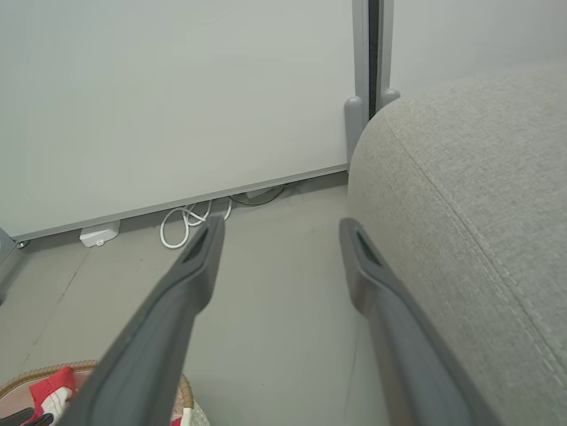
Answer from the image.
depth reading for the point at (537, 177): 0.177 meters
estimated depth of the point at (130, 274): 0.678 meters
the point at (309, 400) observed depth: 0.422 meters
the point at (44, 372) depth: 0.353 meters
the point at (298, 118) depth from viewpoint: 0.627 meters
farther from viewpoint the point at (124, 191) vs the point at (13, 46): the point at (124, 191)
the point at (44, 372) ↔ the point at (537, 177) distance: 0.546 meters
